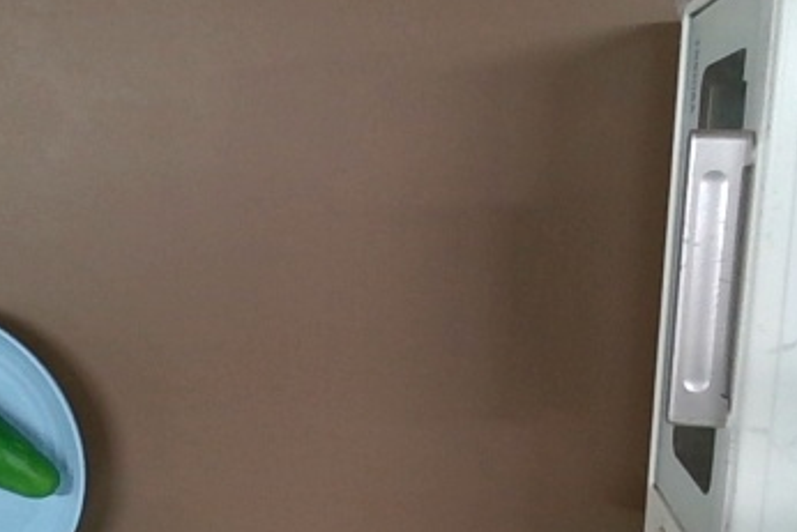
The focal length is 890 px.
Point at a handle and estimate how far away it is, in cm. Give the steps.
Location: (719, 155)
Endpoints: (695, 423), (721, 132)
Apparent size = sqrt((721 - 695)^2 + (423 - 132)^2) = 292 px
Actual size ≈ 13.1 cm
Distance = focal length * actual size / apparent size = 890 * 13.1 / 292 = 39.9 cm
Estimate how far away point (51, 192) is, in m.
0.589
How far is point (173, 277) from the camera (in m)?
0.597
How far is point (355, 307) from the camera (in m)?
0.598
